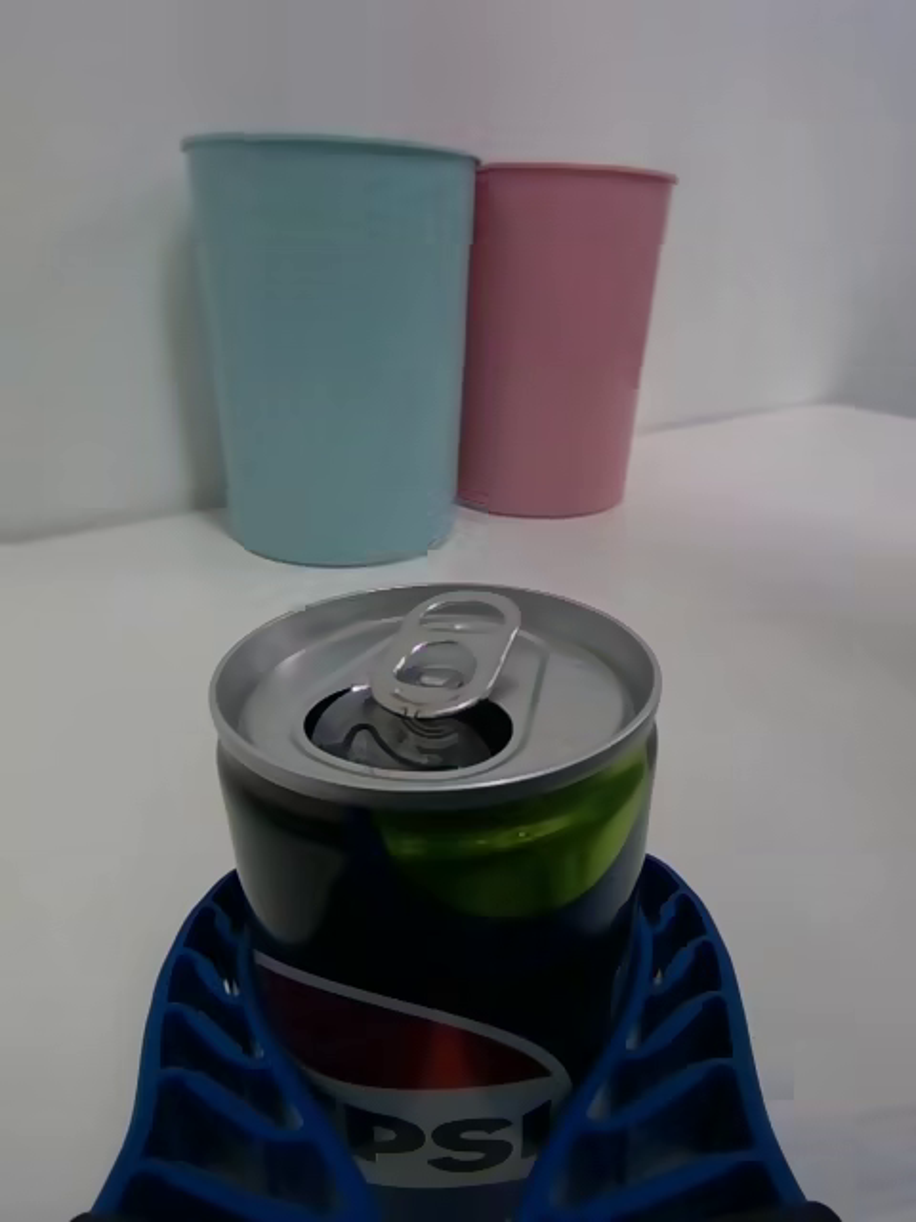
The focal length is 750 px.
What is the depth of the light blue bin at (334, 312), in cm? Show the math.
Physical span ≈ 21.9 cm
Edge pixels: (329, 138), (329, 564)
Apparent span = 564 - 138 = 426 px
Distance = focal length · physical span / apparent span = 750 · 21.9 / 426 = 38.6 cm
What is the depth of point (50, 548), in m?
0.466
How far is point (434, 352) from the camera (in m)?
0.426
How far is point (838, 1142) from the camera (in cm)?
17.0
